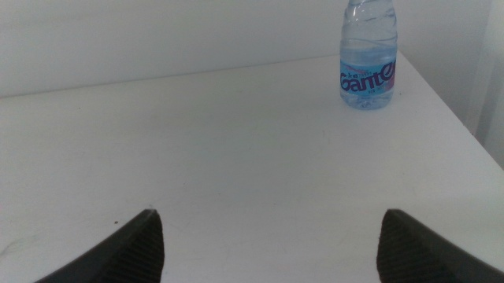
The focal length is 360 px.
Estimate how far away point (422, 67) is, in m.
0.624
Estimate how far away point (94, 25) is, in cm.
58.4
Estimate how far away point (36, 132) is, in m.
0.517
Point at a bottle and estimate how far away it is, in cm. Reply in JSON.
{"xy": [368, 47], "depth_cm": 40.9}
